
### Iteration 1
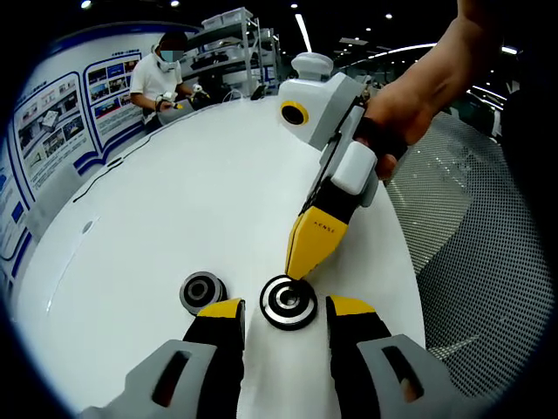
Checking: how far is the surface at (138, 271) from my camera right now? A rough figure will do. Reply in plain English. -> Maybe 17 cm.

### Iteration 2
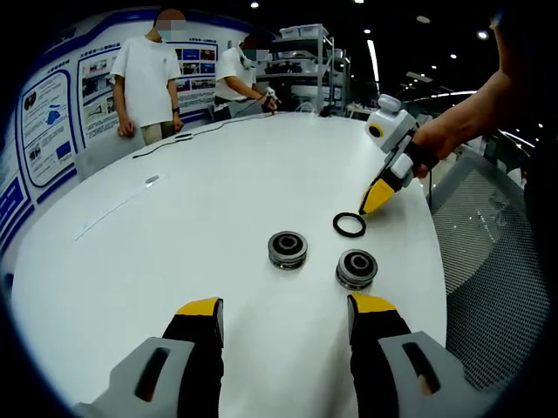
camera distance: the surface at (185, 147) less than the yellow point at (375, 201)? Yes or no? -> No
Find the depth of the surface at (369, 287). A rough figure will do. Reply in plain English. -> The depth is 16 cm.
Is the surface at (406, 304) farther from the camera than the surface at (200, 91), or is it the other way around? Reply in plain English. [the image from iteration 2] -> The surface at (200, 91), it's more distant.
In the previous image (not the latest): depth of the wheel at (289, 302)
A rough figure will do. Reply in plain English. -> The wheel at (289, 302) sits about 13 cm away.
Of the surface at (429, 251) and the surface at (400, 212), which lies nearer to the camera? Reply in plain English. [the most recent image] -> The surface at (429, 251) is closer to the camera.
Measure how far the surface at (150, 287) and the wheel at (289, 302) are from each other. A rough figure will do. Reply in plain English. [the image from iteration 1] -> About 15 cm, straight-line.
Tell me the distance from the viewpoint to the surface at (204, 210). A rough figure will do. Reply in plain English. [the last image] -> It's roughly 27 cm from the lens.
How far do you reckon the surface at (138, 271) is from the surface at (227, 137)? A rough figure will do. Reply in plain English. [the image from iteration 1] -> ~43 cm
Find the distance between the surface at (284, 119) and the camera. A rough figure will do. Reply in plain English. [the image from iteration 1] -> The surface at (284, 119) sits about 16 cm away.
